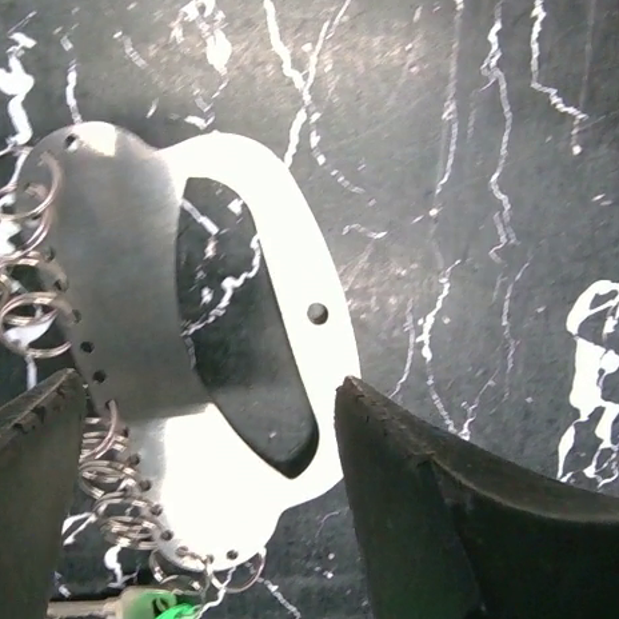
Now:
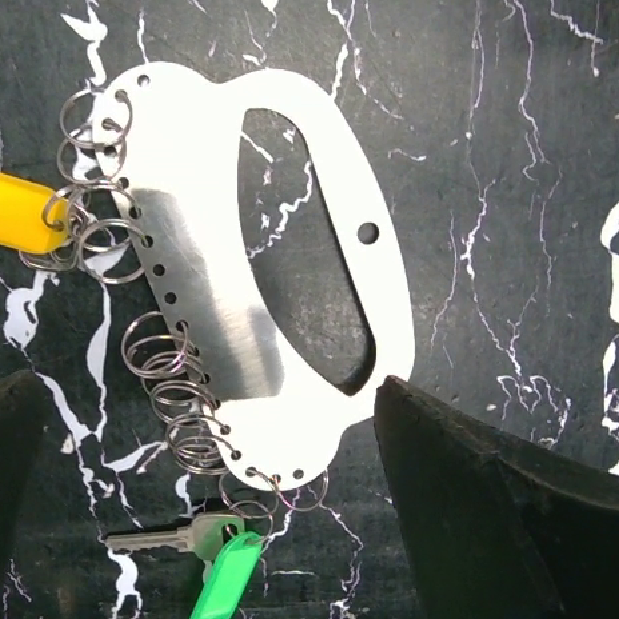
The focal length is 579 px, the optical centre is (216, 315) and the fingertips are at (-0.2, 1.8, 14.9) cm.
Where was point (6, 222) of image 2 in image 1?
out of view
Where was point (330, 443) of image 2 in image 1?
[267, 525]
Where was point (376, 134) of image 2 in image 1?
[333, 207]
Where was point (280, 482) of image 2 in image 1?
[213, 563]
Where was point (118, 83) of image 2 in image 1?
[44, 143]
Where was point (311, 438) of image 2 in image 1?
[247, 519]
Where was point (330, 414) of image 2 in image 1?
[269, 493]
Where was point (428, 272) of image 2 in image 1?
[382, 353]
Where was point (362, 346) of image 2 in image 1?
[305, 426]
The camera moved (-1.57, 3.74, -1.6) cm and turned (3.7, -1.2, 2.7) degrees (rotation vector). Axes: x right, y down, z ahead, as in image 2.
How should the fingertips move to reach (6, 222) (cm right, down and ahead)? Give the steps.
In image 1: out of view, so can't triangulate
Depth ≈ 17.9 cm
Right of the camera = (x − centre x) × depth / focal length = (6 − 216) × 17.9 / 579 = -6.5 cm
Down from the camera = (y − centre y) × depth / focal length = (222 − 315) × 17.9 / 579 = -2.9 cm
Offset = (right, down, depth) − fingertips = (-6.5, -2.9, 17.9) − (-0.2, 1.8, 14.9) = (-6.3, -4.7, 3.0) cm
Between the fingers? no
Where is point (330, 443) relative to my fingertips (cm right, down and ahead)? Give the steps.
In image 1: (267, 525)
Lens distortion: small
With the camera's turn undone = (267, 525) rotated by (-3.7, 1.2, -2.7) degrees = (292, 566)
Parallax in y = 566 − 443 = 123 px
Pixels from centre = 566 − 315 = 251 px
Depth = (focal length × move down − pixels from centre × move ahead) / parallax = (579 × 3.74 − 251 × (-1.6)) / 123 = (2165.46 − (-401.6)) / 123 = 2567.06 / 123 = 20.9 cm
Right of the camera = (x − centre x) × depth / focal length = (330 − 216) × 20.9 / 579 = 4.1 cm
Down from the camera = (y − centre y) × depth / focal length = (443 − 315) × 20.9 / 579 = 4.6 cm
Offset = (right, down, depth) − fingertips = (4.1, 4.6, 20.9) − (-0.2, 1.8, 14.9) = (4.3, 2.8, 6.0) cm
Between the fingers? no
